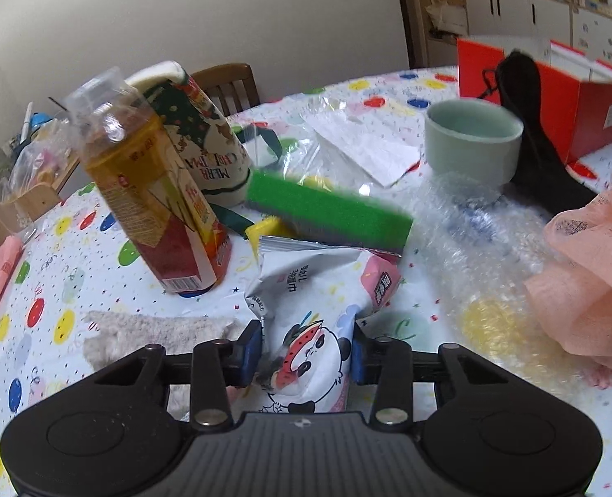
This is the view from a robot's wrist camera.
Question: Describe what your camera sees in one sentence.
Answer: A black gripper is around a white packet with a cartoon character on it, above a cluttered table with a colorful dotted cover, a bottle, a pale green cup, a green block-shaped item and a red box.

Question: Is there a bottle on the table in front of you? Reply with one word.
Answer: Yes

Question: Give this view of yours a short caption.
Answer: Gripper at a cartoon-print packet on a cluttered table

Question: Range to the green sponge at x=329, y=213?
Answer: The green sponge at x=329, y=213 sits about 0.189m away.

